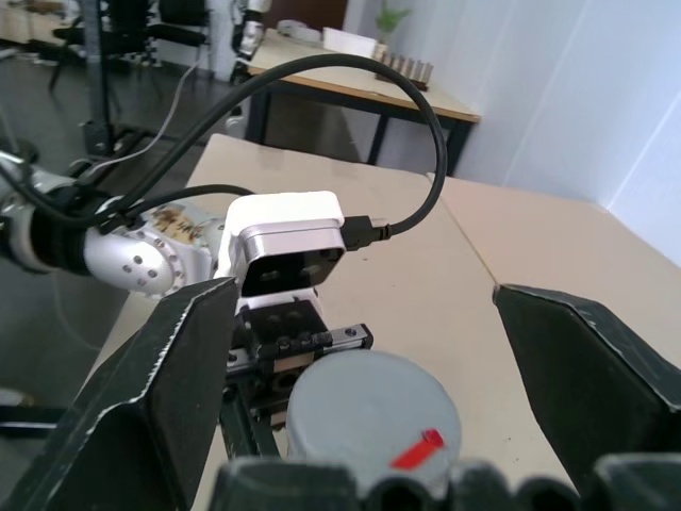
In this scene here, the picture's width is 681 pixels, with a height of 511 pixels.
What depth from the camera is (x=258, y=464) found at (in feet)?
0.162

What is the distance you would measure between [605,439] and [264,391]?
0.447ft

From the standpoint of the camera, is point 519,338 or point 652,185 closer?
point 519,338

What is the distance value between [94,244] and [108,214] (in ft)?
0.082

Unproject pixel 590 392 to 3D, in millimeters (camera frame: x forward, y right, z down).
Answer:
(69, 43, 23)

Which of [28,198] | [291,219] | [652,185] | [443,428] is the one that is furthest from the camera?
[652,185]

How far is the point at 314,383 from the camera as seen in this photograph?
125mm

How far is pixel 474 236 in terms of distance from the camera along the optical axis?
0.596 meters

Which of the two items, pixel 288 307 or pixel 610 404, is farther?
pixel 288 307

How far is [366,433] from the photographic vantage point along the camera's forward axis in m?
0.114

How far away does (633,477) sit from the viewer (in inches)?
1.95

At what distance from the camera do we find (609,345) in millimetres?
66

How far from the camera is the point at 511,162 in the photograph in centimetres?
108.5

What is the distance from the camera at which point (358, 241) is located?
19.4 cm

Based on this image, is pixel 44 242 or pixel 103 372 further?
pixel 44 242

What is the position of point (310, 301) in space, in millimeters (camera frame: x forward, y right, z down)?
(195, -11, 22)

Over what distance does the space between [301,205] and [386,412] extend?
0.288 ft

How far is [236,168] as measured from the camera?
62.6 cm

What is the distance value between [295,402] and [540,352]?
0.067 meters

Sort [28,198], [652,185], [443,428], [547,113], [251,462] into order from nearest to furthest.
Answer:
[251,462], [443,428], [28,198], [652,185], [547,113]

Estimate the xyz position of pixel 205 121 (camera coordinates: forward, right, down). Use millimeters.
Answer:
(188, -58, -60)

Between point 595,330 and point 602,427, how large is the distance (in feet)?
0.050
